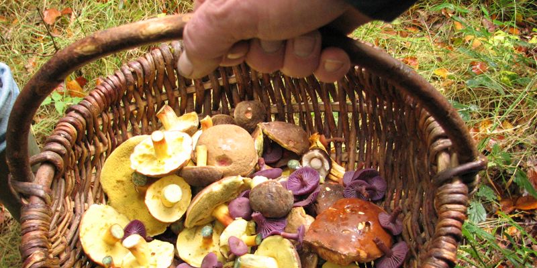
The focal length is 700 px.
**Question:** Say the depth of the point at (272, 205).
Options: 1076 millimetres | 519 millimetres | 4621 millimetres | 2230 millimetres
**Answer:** 519 millimetres

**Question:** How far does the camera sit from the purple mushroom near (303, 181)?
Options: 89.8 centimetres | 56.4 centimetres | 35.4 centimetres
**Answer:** 56.4 centimetres

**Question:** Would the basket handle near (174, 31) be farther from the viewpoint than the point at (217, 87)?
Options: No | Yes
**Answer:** No

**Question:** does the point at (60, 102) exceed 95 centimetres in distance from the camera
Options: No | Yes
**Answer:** No

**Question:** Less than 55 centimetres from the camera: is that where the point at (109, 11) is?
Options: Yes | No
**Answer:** No

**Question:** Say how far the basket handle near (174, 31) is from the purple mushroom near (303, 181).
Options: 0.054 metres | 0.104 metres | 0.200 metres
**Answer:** 0.200 metres

